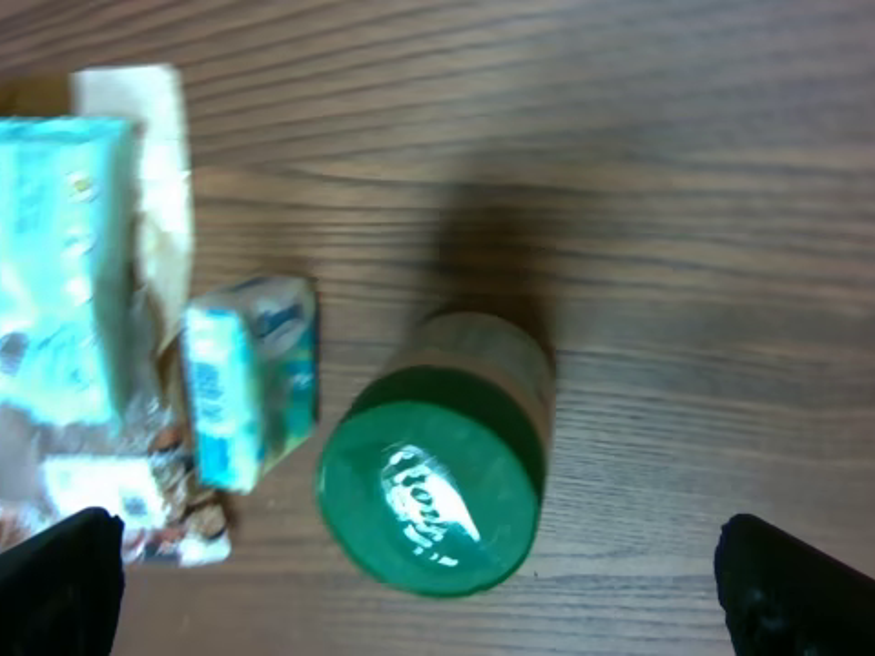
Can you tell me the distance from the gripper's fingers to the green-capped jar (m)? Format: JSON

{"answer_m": 0.063}

